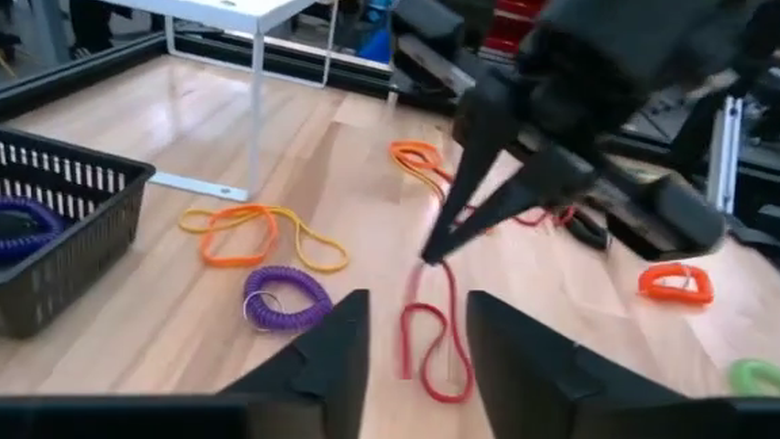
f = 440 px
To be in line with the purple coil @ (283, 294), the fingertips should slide seven centimetres to the left.
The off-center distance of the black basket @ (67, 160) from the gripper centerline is twenty centimetres to the left.
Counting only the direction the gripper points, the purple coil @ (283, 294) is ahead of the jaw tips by fifteen centimetres.
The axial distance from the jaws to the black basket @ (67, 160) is sixteen centimetres.
